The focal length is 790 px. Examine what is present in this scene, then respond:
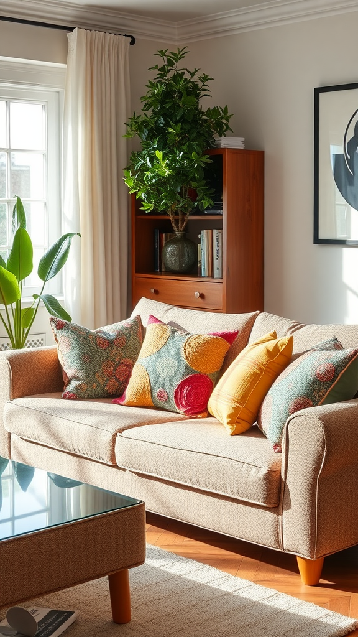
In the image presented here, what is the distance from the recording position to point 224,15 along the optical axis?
200 inches

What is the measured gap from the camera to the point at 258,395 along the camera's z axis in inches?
122

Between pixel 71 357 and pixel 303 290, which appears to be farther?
pixel 303 290

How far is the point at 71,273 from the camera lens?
508cm

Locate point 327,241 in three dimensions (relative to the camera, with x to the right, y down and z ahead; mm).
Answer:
(879, -453, 4691)

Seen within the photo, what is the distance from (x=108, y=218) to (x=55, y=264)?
63 centimetres

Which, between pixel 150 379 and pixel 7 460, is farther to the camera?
pixel 150 379

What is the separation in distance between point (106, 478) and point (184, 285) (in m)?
1.92

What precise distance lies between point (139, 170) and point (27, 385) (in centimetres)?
175

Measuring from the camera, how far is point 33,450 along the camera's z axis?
144 inches

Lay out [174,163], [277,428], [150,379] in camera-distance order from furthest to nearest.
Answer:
[174,163]
[150,379]
[277,428]

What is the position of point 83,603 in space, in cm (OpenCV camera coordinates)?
(-31, 93, 260)

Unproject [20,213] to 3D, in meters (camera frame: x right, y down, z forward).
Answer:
(-0.93, -0.61, 4.65)

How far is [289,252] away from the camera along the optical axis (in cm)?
495

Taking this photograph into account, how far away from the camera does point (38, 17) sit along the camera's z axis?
483cm

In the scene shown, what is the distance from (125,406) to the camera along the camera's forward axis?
360 cm

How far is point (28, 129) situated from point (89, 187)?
1.78 ft

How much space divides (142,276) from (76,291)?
0.46 metres

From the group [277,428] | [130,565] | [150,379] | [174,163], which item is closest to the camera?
[130,565]

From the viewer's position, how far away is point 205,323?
3773mm

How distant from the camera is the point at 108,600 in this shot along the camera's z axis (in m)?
2.62

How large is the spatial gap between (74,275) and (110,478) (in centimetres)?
205

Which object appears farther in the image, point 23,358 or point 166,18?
point 166,18
